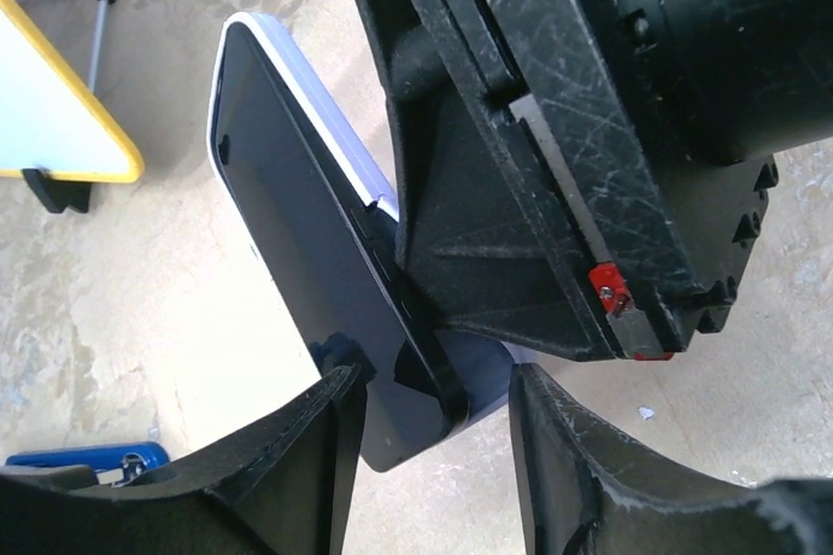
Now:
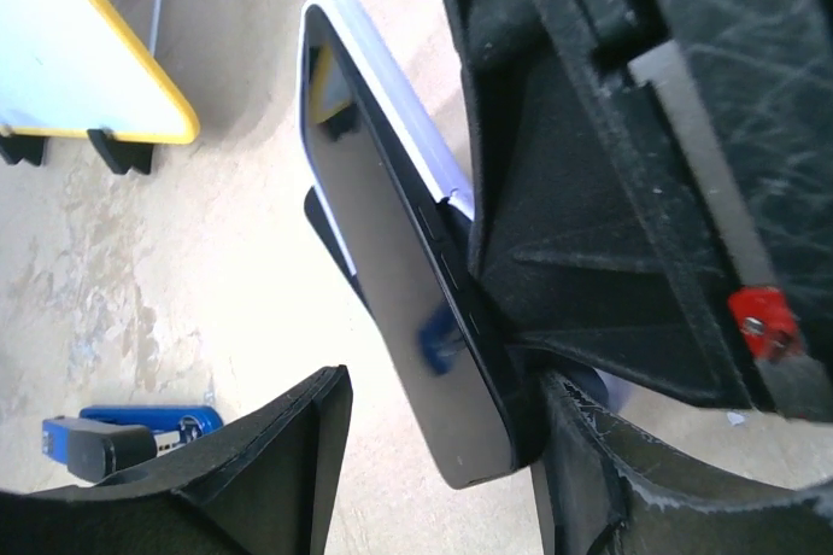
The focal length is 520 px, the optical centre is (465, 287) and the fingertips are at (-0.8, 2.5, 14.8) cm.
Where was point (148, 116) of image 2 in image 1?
[89, 155]
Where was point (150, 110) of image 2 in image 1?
[90, 149]
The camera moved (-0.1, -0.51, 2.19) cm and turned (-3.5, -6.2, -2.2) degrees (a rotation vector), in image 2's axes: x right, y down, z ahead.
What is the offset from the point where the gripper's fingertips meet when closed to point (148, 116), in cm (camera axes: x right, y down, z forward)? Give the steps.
Match in image 1: (89, 155)
Lens distortion: small
With the camera's turn undone = (89, 155) rotated by (3.5, 6.2, 2.2) degrees = (169, 118)
Parallax in x = 169 - 148 = 21 px
Pixels from centre = 169 - 465 = -296 px
Depth = (focal length * move right - pixels from centre * move ahead) / parallax = (520 * (-0.1) - (-296) * 2.19) / 21 = (-52 - (-648.24)) / 21 = 596.24 / 21 = 28.4 cm
Right of the camera ~ -17.5 cm
Down from the camera ~ -9.4 cm
Offset = (right, down, depth) - fingertips = (-17.5, -9.4, 28.4) - (-0.8, 2.5, 14.8) = (-16.7, -11.9, 13.6) cm
Between the fingers? no
